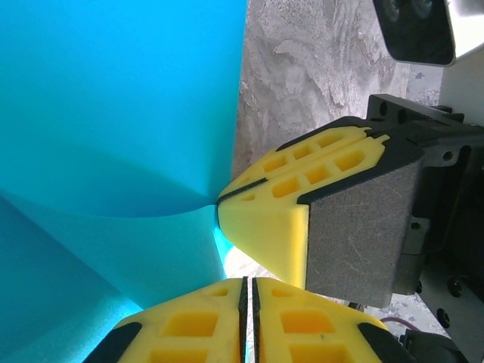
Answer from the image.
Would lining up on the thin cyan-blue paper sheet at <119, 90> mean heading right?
no
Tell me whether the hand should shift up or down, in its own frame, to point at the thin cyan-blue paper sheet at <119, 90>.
up
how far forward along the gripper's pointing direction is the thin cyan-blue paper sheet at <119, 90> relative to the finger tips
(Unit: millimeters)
13 millimeters
